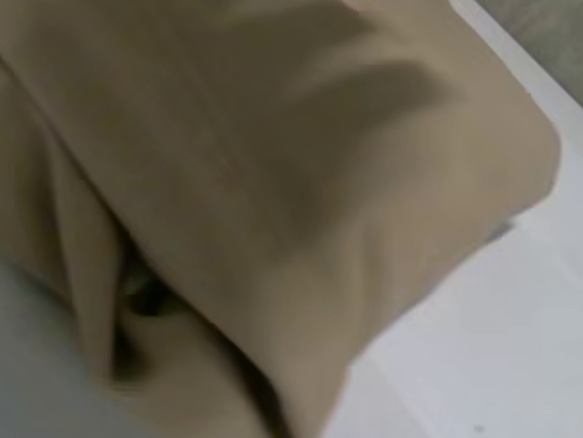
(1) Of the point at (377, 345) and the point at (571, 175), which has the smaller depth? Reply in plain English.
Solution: The point at (377, 345) is closest.
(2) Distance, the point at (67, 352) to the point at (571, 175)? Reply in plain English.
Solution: About 15.6 in apart.
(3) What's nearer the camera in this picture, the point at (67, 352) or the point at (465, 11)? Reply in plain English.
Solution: The point at (67, 352) is nearer the lens.
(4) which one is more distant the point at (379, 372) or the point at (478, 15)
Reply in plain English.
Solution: The more distant is the point at (478, 15).
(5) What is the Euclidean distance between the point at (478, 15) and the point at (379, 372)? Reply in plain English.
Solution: Roughly 21.4 in in a straight line.
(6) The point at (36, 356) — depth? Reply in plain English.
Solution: Approximately 5.9 in.
